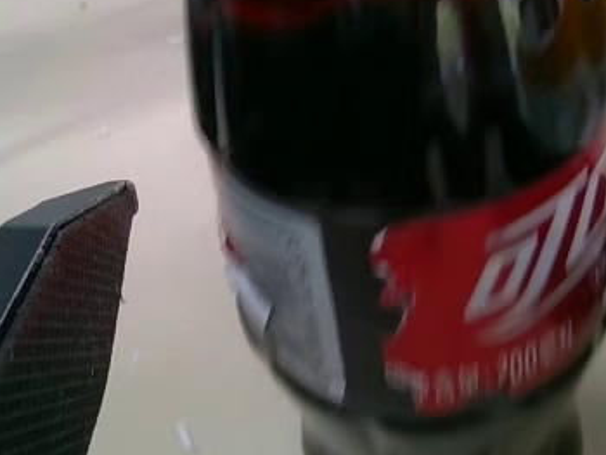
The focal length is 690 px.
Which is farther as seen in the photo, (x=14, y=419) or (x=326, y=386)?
(x=326, y=386)

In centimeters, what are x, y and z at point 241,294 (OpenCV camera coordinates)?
(-0.9, 0.9, 9.6)

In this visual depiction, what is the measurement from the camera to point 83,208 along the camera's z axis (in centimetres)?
8.5

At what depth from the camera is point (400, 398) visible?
93mm

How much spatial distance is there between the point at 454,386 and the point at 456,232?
0.02 m

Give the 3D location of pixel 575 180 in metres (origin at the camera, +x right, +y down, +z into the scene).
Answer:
(0.033, -0.006, 0.084)

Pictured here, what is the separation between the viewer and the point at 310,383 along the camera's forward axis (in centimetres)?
9.4

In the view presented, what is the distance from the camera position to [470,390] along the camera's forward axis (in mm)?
92

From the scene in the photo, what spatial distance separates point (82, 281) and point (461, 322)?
1.80 inches

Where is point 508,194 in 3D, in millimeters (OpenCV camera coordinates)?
(23, -4, 79)

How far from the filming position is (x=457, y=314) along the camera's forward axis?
85 millimetres

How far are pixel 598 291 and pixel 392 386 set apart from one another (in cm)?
3.2

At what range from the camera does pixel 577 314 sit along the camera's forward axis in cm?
9.5

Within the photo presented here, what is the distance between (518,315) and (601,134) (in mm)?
25

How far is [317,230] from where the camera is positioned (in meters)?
0.08

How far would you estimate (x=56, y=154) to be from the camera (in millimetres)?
261

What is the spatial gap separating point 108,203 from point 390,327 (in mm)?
40

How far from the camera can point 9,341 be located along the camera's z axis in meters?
0.06

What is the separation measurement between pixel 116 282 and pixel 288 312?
0.02m
